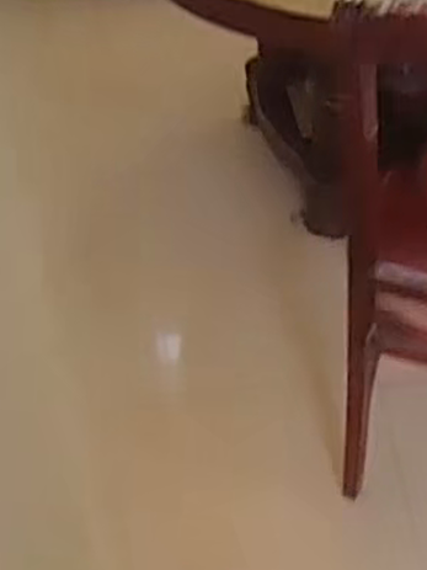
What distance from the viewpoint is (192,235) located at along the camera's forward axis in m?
2.105

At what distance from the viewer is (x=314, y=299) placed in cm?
208.8

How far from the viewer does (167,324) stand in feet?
6.172

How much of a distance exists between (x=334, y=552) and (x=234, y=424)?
0.296m

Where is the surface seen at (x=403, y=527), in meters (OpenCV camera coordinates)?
(0.351, 0.449, 1.702)

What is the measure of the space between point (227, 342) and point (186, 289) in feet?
0.502

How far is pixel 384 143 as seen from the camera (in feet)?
4.039

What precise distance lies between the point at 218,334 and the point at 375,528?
0.497 m

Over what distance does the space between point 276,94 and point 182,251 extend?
0.530 meters

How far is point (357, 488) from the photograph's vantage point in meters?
1.661

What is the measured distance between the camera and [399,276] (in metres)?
1.301

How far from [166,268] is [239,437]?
0.436 m

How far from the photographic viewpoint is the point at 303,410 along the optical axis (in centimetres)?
180.6

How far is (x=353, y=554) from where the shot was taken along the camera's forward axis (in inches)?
66.13

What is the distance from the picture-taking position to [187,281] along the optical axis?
6.519 ft

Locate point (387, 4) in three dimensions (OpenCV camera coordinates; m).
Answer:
(0.186, -0.298, 1.017)

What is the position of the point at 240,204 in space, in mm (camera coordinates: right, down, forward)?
(67, -192, 2305)

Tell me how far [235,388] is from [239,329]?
0.169 metres
